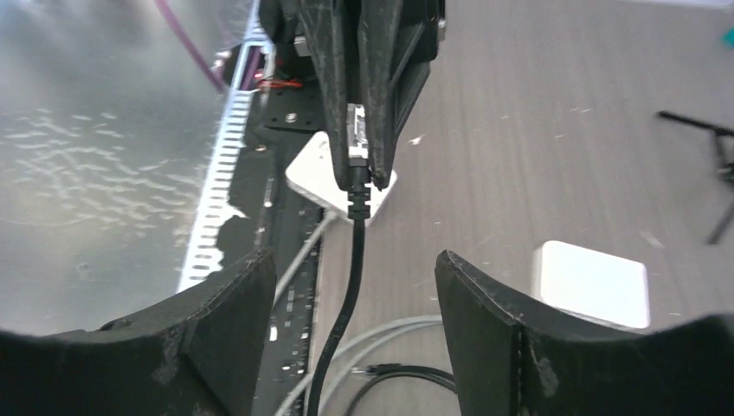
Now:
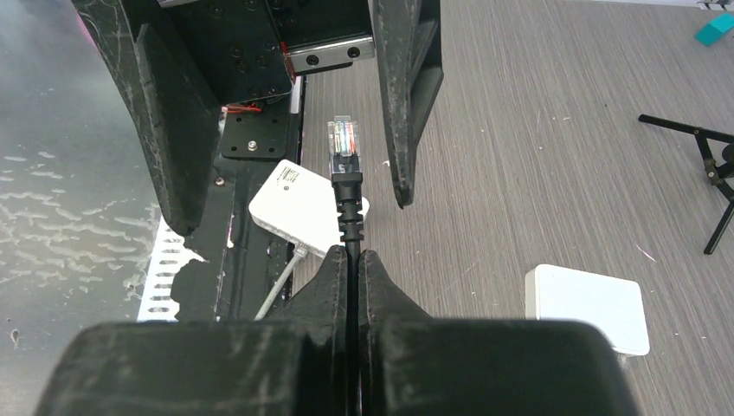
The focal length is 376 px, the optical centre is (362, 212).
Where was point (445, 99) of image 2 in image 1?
[471, 85]
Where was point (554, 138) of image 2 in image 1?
[572, 128]
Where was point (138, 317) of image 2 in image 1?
[186, 262]
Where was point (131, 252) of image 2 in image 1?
[181, 205]
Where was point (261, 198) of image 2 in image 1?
[297, 165]
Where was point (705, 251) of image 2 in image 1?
[710, 242]
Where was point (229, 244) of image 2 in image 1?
[267, 204]
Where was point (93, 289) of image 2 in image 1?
[147, 234]
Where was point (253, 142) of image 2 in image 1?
[291, 115]
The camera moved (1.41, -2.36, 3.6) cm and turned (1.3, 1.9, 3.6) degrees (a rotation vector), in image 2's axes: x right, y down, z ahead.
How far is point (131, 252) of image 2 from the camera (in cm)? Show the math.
Match in image 1: (181, 205)
Lens distortion: small
With the camera's turn undone = (181, 205) rotated by (-1.3, -1.9, -3.6) degrees = (166, 225)
Shift in x = 166 - 131 = 35 px
Pixels from centre = 166 - 362 = -196 px
Depth = (focal length * move right - pixels from centre * move ahead) / shift = (376 * 1.41 - (-196) * 3.6) / 35 = (530.16 - (-705.6)) / 35 = 1235.76 / 35 = 35.3 cm
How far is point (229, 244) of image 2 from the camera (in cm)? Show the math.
Match in image 1: (267, 204)
Lens distortion: small
With the camera's turn undone = (267, 204) rotated by (-1.3, -1.9, -3.6) degrees = (254, 219)
Shift in x = 254 - 229 = 25 px
Pixels from centre = 254 - 362 = -108 px
Depth = (focal length * move right - pixels from centre * move ahead) / shift = (376 * 1.41 - (-108) * 3.6) / 25 = (530.16 - (-388.8)) / 25 = 918.96 / 25 = 36.8 cm
